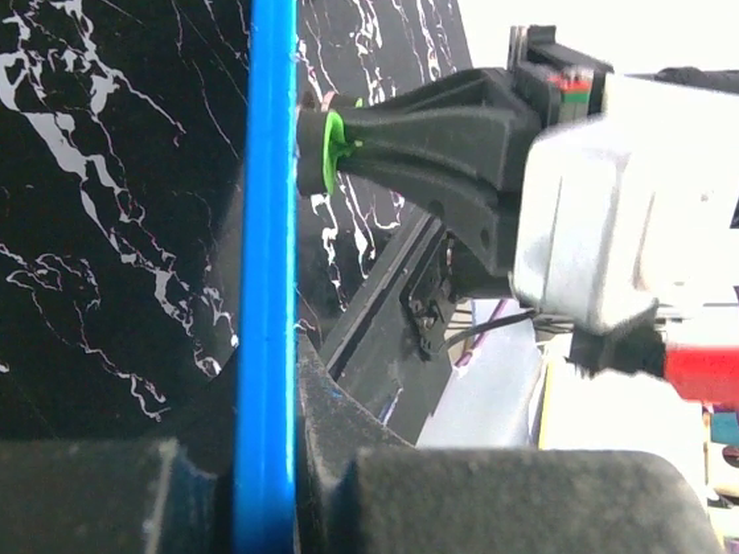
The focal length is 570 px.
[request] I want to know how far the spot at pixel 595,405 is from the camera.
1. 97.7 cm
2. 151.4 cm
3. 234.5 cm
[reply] 1.
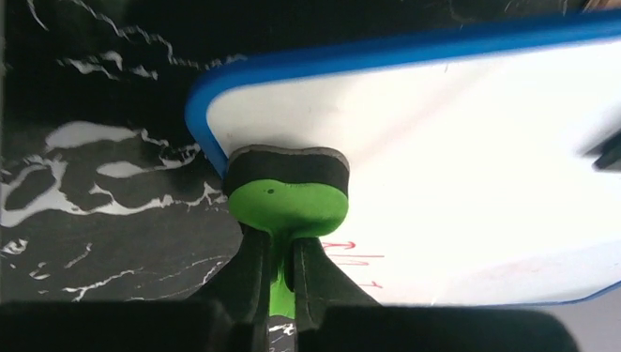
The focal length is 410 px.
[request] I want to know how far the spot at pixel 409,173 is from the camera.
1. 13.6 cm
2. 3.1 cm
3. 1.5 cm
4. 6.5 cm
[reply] 1.
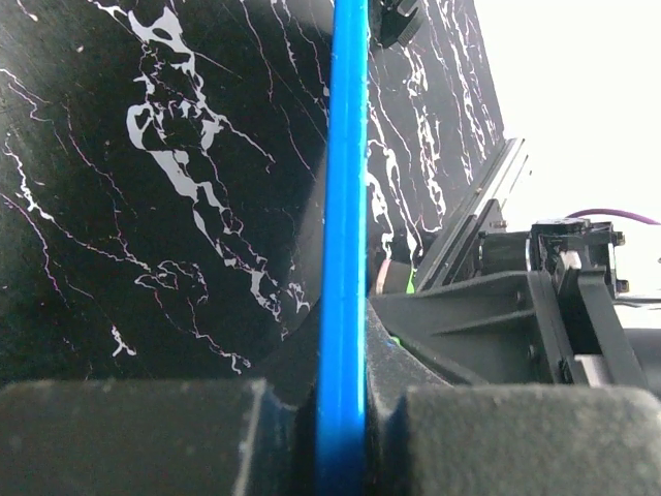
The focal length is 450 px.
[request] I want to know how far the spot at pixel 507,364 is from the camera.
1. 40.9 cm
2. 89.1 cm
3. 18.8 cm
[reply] 3.
